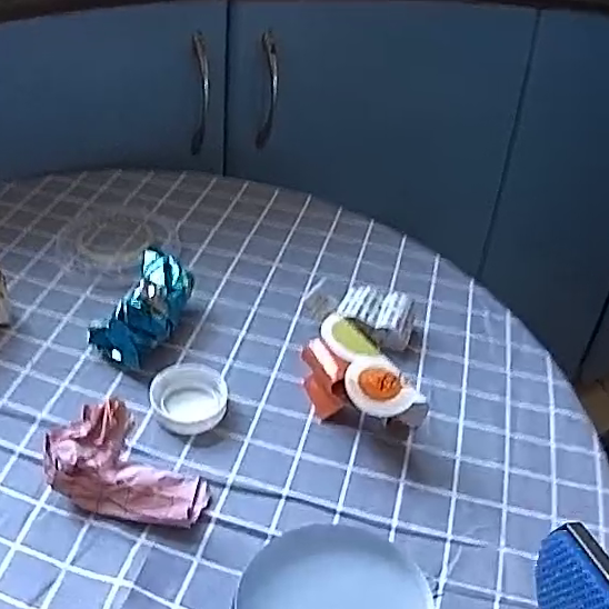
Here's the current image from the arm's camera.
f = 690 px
Question: width of the white lid less than 90 mm? Write 1 for yes and 0 for no.
Answer: 1

Question: In this wrist photo, which way must the white lid be shifted sideways to sit at the horizontal centre?
Answer: right

